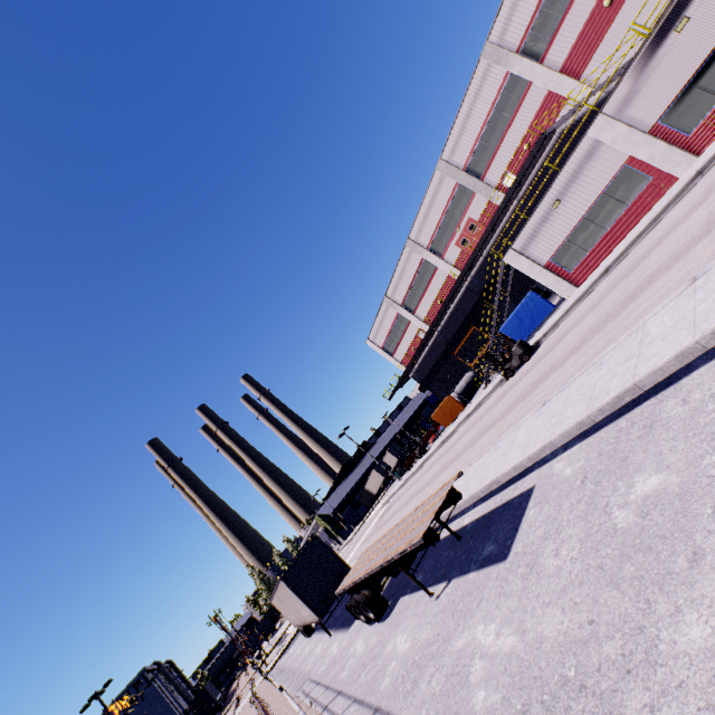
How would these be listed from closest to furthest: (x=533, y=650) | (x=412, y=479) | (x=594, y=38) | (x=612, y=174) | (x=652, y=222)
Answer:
(x=533, y=650) < (x=652, y=222) < (x=612, y=174) < (x=594, y=38) < (x=412, y=479)

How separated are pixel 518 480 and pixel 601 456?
138 inches

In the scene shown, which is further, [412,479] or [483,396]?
[412,479]

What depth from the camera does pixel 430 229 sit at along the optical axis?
3534cm

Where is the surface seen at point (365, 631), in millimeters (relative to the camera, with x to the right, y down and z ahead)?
(323, 10573, 13781)

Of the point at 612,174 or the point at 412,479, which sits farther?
the point at 412,479

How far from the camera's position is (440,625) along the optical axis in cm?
827

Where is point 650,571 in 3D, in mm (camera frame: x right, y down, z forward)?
(3502, 2555, 4270)

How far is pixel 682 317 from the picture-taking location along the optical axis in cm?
690

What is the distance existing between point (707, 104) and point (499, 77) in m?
14.5

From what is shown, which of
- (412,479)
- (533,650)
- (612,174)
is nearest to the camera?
(533,650)

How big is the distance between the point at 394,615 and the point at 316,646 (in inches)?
523

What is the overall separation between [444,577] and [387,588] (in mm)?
6523

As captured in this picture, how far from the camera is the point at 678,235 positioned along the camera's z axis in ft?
39.1

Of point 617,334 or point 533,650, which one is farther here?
point 617,334

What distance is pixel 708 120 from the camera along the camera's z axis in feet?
52.5

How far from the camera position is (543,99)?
82.6ft

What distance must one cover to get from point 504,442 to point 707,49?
18.8 meters

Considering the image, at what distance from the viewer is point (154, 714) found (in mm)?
65562

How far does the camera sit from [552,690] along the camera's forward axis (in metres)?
4.29

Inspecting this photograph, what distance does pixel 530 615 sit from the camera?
5695mm

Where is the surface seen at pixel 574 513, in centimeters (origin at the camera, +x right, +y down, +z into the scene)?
(399, 286, 656)

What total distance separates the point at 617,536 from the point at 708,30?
70.9ft
